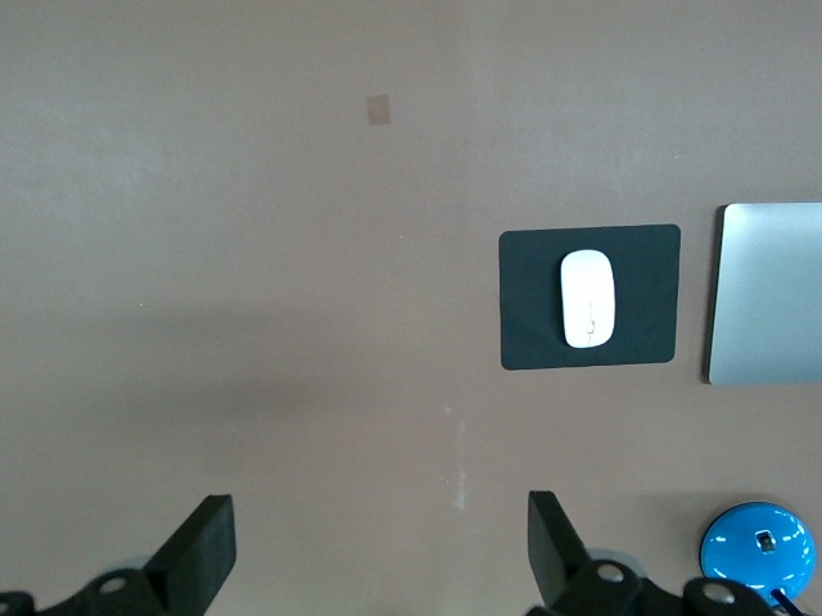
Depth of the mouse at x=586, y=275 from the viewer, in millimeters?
Depth: 554 mm.
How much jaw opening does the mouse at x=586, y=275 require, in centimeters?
roughly 5.8 cm
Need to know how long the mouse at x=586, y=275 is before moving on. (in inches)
around 4.4 in
